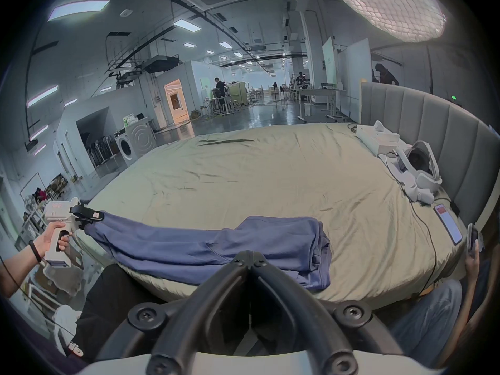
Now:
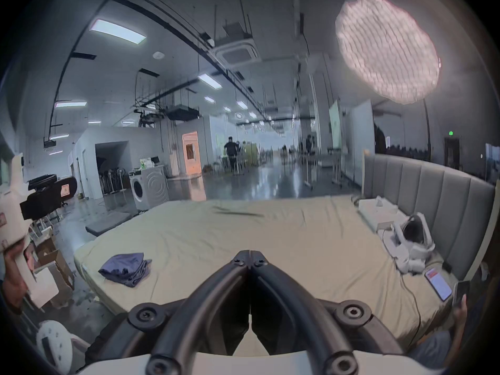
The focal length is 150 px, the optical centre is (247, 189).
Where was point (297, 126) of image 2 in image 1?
[288, 64]
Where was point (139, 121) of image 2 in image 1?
[116, 83]
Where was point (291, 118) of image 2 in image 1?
[282, 56]
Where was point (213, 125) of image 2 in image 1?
[196, 70]
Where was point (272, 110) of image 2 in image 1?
[260, 48]
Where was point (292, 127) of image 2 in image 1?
[282, 65]
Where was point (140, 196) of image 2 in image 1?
[129, 154]
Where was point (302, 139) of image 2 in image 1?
[294, 76]
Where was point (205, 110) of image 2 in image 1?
[185, 57]
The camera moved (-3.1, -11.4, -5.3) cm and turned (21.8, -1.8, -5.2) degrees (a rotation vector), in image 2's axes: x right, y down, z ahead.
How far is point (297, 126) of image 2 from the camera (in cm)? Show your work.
In image 1: (288, 64)
Lens distortion: too large to triangulate
Depth ≈ 662.3 cm
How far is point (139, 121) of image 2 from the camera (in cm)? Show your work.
In image 1: (116, 83)
Lens distortion: too large to triangulate
Depth ≈ 573.0 cm
